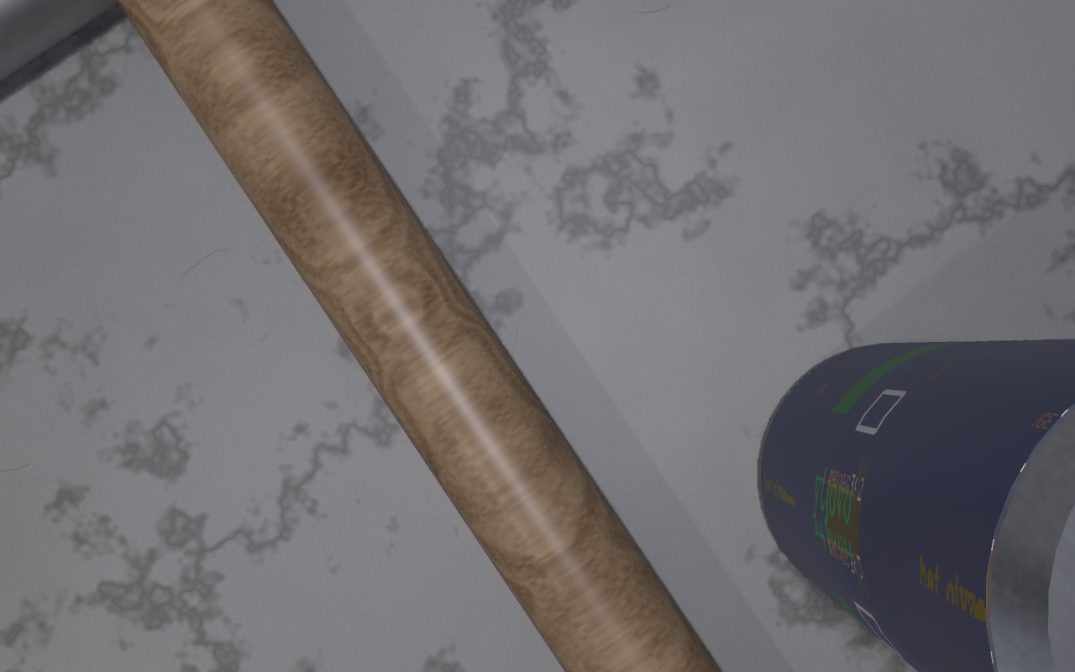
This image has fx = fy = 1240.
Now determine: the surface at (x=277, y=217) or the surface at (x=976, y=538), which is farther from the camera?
That's the surface at (x=277, y=217).
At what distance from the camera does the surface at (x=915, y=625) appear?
It's about 14.9 cm away.
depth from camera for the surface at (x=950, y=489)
The surface at (x=950, y=489) sits about 13.9 cm away.
